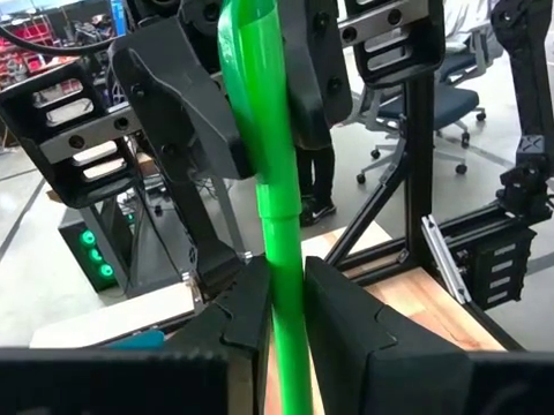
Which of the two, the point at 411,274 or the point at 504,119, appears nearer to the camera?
the point at 411,274

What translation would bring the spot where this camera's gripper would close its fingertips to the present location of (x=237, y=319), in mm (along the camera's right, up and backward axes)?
(-12, 0, 42)

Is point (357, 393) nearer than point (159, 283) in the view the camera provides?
Yes

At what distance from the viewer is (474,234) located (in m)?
0.736

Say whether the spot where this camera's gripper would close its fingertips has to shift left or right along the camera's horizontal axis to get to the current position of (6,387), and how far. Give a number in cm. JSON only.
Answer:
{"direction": "left", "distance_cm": 3.1}

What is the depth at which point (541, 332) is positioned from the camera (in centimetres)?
149.0

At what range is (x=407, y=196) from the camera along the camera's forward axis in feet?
2.082

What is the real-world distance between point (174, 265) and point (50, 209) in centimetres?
208.0

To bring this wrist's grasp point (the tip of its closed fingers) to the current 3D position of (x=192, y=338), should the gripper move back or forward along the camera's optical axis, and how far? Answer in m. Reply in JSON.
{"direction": "back", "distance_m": 0.049}

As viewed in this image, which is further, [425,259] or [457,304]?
[425,259]

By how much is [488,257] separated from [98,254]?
1946mm

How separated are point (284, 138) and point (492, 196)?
2.537 m

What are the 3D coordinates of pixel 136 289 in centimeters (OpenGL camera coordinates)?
(-76.7, -45.0, -199.7)

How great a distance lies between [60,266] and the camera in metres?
2.559

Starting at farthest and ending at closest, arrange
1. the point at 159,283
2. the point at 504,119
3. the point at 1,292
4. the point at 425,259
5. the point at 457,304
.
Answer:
the point at 504,119, the point at 1,292, the point at 159,283, the point at 425,259, the point at 457,304

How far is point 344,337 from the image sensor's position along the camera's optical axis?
73 millimetres

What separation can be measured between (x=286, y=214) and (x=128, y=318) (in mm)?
744

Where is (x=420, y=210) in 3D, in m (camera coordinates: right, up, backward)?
(0.242, -0.005, -0.643)

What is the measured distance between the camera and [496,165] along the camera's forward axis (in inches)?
101.19

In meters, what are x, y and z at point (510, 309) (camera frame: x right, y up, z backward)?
(0.979, -0.429, -1.601)

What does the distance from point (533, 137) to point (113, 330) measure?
862mm

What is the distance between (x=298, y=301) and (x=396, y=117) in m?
2.360

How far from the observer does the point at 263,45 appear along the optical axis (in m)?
0.087

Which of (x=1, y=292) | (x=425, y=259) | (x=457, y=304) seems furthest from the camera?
(x=1, y=292)

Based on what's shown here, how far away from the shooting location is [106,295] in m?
2.200

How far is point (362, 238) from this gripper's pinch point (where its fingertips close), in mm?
708

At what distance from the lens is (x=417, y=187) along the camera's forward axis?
618 mm
